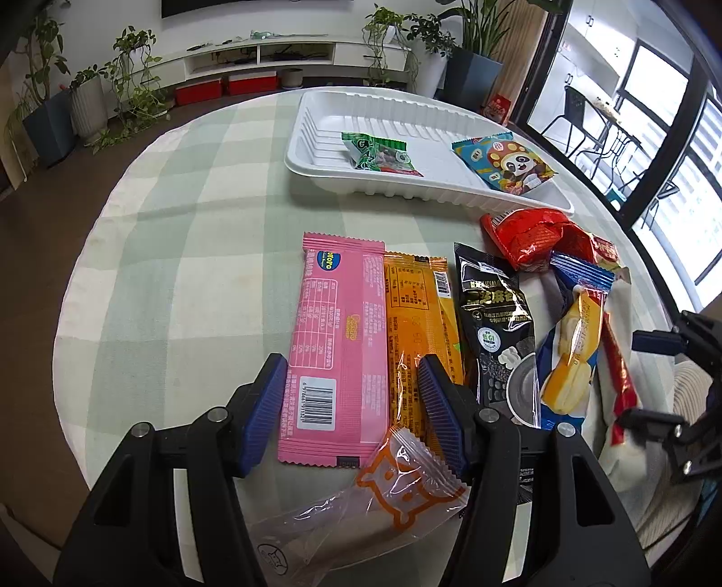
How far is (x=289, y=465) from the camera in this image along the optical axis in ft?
0.329

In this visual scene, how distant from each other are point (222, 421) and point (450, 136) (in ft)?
1.221

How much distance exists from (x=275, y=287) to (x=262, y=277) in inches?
0.42

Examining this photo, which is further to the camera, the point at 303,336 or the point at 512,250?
the point at 512,250

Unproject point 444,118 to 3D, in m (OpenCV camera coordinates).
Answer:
(0.120, -0.223, 0.301)

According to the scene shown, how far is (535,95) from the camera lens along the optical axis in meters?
1.692

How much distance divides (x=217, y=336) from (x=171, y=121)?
6.118 ft

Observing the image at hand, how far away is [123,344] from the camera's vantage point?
11.4cm

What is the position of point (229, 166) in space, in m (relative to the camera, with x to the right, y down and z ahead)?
(-0.107, -0.106, 0.209)

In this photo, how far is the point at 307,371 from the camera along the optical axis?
0.385ft

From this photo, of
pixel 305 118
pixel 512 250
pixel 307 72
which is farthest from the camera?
pixel 307 72

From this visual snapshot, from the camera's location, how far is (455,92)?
1715mm

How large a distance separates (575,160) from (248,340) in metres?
2.881

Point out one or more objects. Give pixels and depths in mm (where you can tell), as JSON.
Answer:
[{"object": "round table", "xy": [190, 235], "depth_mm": 161}, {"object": "white tray", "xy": [316, 122]}]

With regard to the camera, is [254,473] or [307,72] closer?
[254,473]

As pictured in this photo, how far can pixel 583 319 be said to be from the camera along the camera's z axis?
128mm

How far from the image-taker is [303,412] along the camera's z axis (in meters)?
0.109

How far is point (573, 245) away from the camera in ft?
0.545
